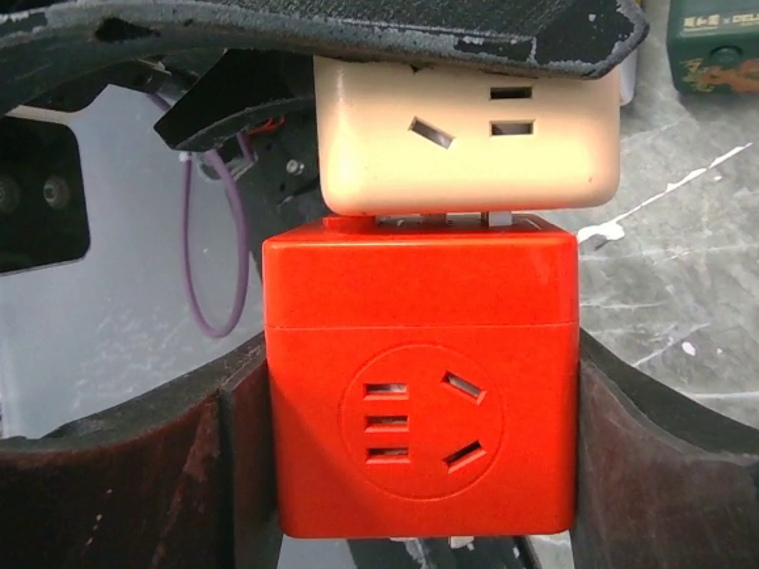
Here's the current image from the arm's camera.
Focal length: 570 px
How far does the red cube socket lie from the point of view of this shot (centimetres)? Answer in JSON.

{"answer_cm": 10}

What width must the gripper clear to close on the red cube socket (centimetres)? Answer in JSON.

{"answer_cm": 6}

